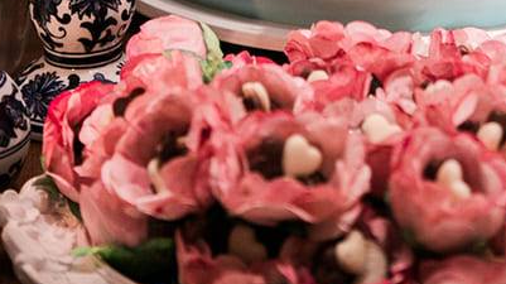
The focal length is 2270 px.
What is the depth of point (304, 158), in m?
1.171
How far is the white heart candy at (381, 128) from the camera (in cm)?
121.2
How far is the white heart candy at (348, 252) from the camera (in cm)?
116.4
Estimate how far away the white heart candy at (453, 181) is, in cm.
116.0
